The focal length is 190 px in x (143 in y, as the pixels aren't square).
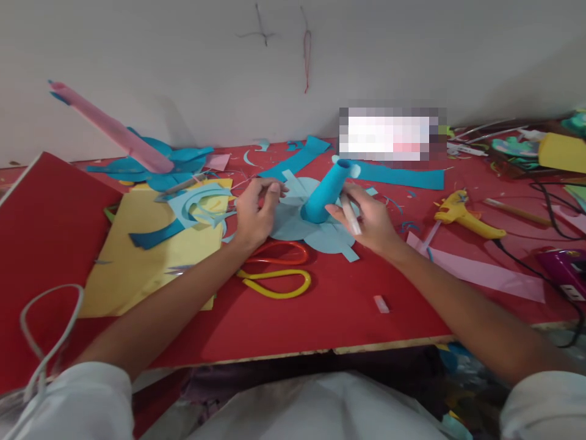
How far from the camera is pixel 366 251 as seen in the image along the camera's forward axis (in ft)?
1.070

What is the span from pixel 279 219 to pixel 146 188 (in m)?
0.330

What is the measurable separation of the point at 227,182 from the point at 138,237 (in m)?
0.224

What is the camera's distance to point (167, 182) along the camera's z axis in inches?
17.76

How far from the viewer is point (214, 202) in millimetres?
412

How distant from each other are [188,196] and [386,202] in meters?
0.414

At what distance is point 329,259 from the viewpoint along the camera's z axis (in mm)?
329

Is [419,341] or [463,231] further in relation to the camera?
[463,231]

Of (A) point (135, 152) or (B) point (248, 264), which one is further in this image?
(A) point (135, 152)

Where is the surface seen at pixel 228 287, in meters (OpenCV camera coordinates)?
(-0.104, 0.145, 0.313)

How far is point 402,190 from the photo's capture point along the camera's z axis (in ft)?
1.348

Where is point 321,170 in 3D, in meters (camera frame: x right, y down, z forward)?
(0.065, -0.151, 0.449)

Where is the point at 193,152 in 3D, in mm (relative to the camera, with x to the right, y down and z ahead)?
(-243, -218, 482)

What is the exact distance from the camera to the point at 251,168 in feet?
1.523

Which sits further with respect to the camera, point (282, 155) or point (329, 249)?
point (282, 155)

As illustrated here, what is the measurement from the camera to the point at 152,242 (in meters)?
0.367

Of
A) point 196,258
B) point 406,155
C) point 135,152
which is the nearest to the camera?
point 196,258

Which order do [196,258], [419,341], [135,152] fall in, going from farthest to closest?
1. [135,152]
2. [196,258]
3. [419,341]

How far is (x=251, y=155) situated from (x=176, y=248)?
1.090 ft

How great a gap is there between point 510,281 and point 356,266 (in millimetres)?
248

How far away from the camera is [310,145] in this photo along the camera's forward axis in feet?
1.600

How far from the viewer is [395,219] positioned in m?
0.372

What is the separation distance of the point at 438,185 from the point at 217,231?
0.477m
